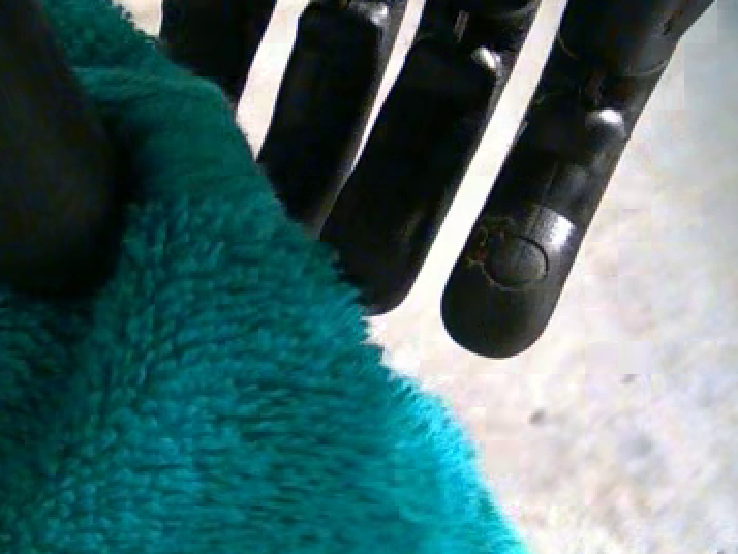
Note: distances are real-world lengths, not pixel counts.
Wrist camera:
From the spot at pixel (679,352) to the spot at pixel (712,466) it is 11.5 centimeters.
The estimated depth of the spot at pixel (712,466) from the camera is 81.6 centimeters.
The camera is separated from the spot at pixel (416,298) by 70.9 centimeters.
